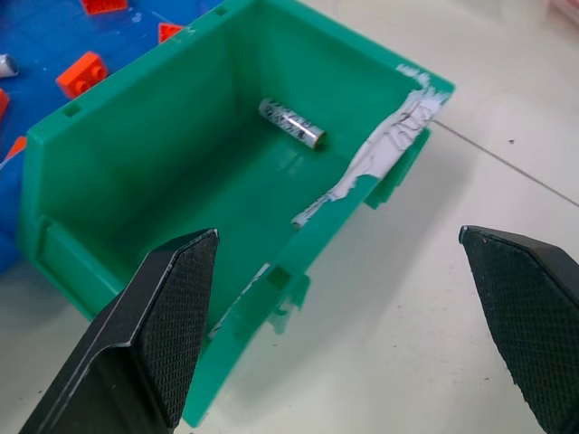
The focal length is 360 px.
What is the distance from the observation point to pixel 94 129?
16.4cm

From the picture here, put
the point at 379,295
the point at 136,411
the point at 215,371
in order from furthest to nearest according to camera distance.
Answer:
the point at 379,295, the point at 215,371, the point at 136,411

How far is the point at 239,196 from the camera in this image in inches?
9.45

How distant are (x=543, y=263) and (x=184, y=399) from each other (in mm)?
77

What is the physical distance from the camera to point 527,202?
264 mm

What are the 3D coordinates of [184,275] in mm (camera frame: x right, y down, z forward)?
(-22, 13, 76)

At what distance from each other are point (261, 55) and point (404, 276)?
0.569ft

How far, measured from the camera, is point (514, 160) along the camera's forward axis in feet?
0.927

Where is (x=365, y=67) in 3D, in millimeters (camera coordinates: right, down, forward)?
(46, -86, 203)

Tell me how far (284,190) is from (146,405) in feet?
0.626

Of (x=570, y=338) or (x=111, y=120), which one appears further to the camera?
(x=111, y=120)

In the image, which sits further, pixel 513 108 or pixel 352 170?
pixel 513 108

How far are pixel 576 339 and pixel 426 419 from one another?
15.9 centimetres

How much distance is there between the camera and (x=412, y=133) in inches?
7.07

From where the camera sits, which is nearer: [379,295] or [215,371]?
[215,371]

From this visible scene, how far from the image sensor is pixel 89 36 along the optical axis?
28.9cm

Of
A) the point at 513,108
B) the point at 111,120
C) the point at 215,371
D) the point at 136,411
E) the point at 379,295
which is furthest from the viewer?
the point at 513,108

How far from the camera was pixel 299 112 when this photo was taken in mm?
260

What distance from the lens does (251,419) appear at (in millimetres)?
182

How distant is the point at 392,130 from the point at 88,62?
0.708ft

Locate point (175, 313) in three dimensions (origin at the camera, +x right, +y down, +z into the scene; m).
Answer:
(-0.022, 0.019, 0.070)

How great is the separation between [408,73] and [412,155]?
0.045 metres

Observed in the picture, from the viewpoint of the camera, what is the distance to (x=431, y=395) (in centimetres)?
19.7
